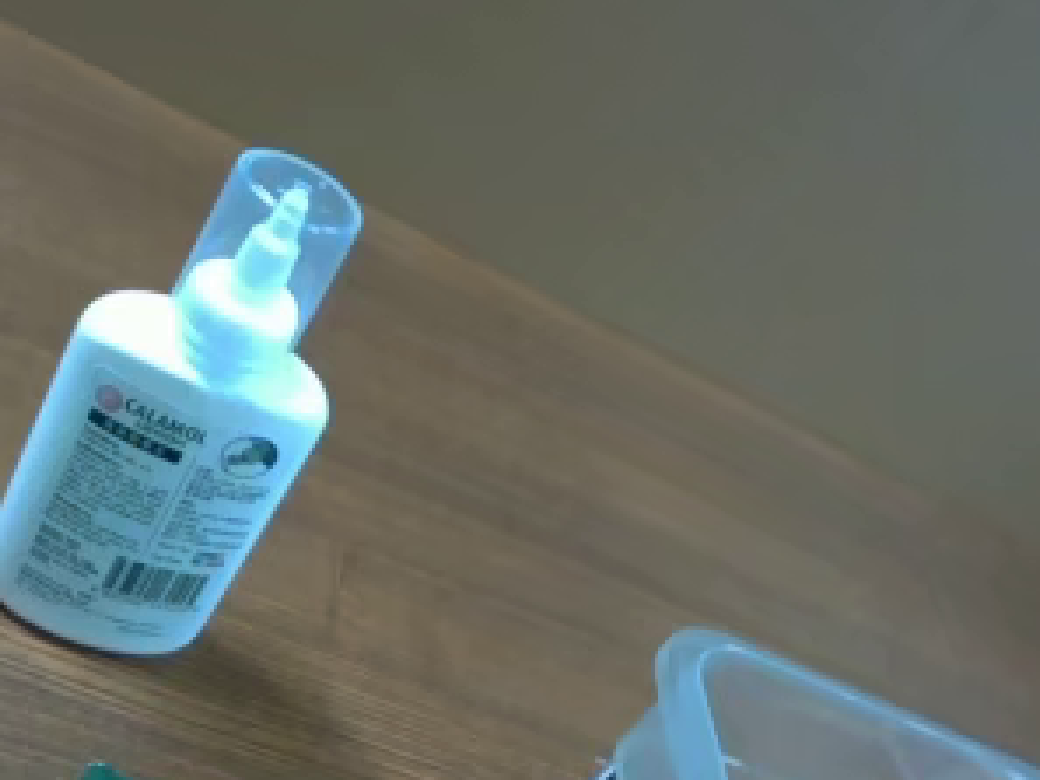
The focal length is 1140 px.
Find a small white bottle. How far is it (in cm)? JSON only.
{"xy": [180, 421], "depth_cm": 25.9}
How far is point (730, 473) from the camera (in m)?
0.595
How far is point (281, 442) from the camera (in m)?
0.268
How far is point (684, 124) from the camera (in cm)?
58.4
